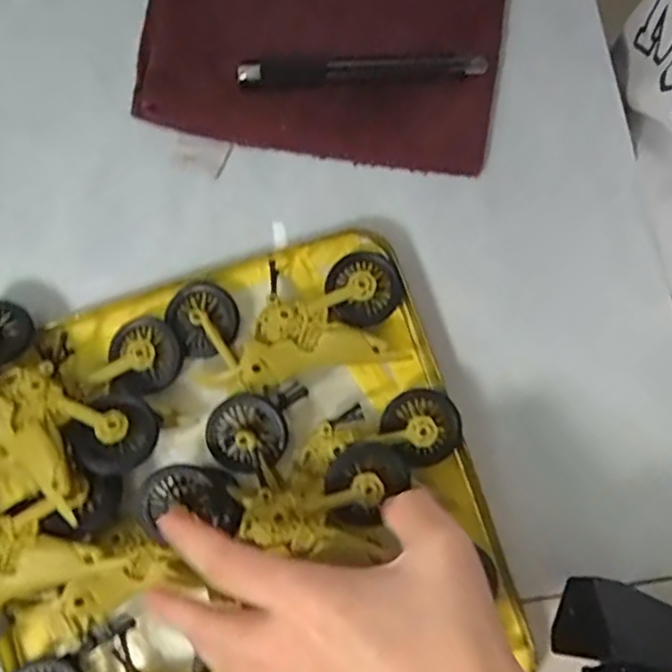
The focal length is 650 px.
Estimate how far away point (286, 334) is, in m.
0.317
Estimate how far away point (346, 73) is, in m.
0.356
